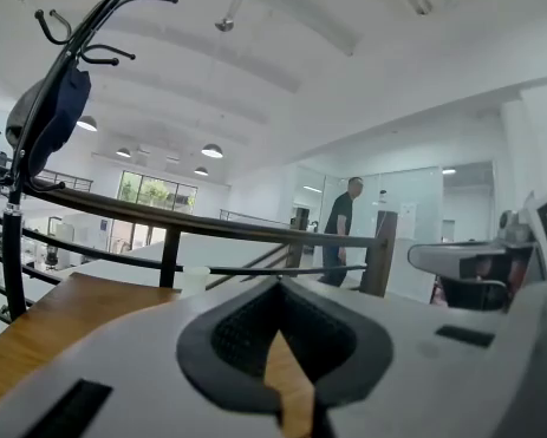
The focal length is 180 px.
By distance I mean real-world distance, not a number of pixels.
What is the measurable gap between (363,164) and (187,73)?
14.141 feet

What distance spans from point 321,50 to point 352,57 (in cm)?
52.8

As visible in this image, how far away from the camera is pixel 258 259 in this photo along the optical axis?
2444mm

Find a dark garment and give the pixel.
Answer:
(51, 126)

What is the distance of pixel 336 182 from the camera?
441.3 centimetres

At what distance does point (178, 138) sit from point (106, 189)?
301.5cm

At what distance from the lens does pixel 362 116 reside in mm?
1718

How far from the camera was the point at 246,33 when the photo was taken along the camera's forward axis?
179.6 cm

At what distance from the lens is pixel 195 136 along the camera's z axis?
491.3cm

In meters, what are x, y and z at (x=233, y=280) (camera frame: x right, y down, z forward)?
(-0.518, 0.812, 2.289)

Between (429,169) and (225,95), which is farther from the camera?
(225,95)

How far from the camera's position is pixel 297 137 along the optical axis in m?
2.869

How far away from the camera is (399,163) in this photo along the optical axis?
289.7 centimetres

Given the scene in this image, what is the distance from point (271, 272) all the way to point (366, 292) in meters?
1.004

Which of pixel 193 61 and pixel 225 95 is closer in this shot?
pixel 193 61

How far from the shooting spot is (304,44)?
74.85 inches

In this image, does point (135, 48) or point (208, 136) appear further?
point (208, 136)

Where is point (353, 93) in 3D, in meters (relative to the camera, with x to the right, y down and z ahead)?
(1.046, -1.564, 1.808)
